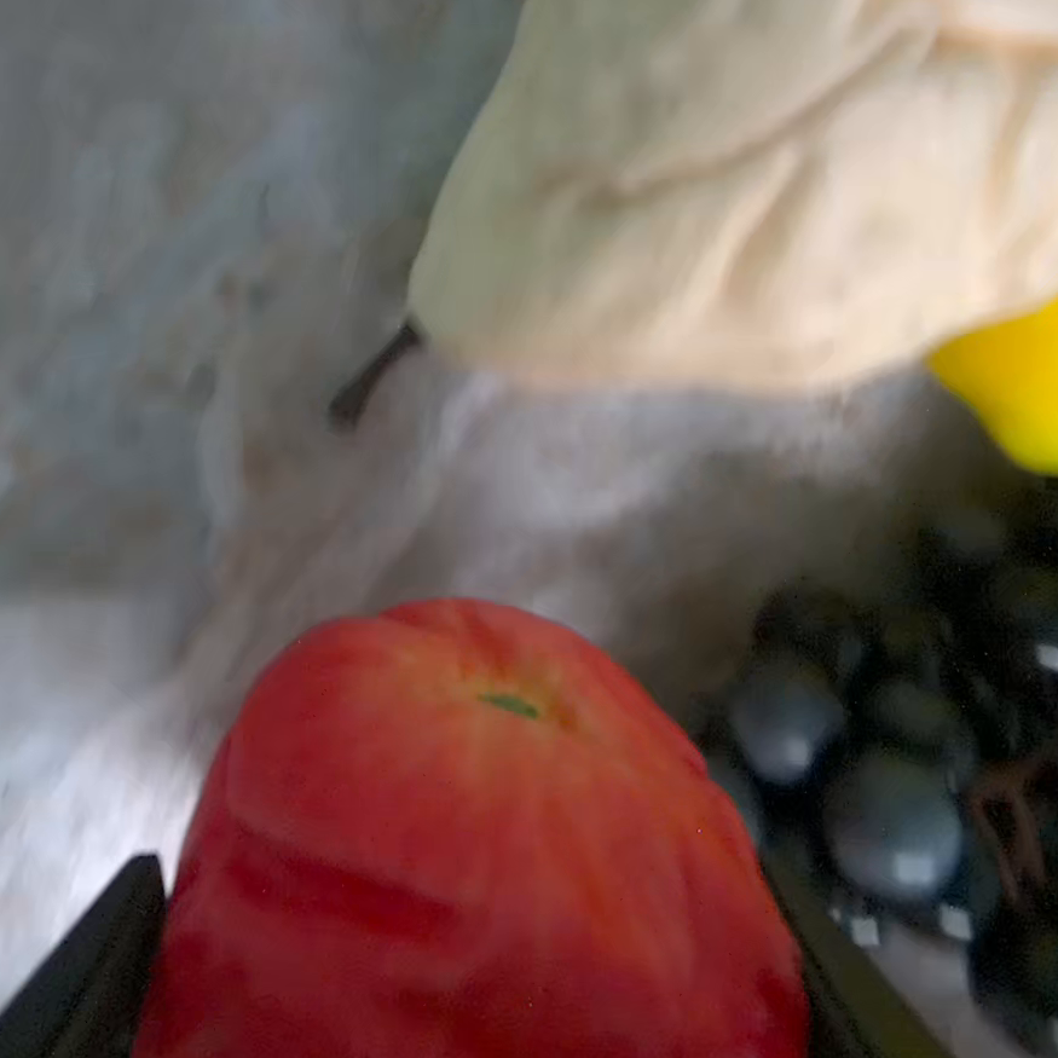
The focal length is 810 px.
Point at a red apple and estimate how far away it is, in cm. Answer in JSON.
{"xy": [475, 983], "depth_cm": 6.0}
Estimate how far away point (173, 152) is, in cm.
11.4
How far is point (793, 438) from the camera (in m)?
0.152
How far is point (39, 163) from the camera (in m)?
0.109
